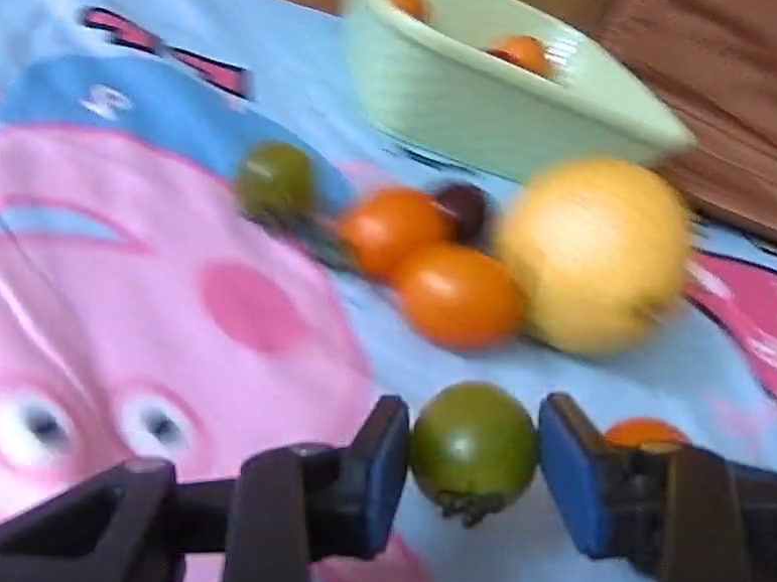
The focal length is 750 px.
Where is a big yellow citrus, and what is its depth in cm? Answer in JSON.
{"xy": [592, 254], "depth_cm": 22.2}
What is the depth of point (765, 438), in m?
0.278
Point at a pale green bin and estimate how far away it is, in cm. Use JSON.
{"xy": [496, 110], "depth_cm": 31.7}
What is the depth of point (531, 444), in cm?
14.8
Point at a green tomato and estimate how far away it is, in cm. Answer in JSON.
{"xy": [472, 439], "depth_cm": 14.3}
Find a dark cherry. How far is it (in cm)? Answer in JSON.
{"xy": [464, 205], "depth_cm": 25.4}
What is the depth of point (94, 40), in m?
0.259
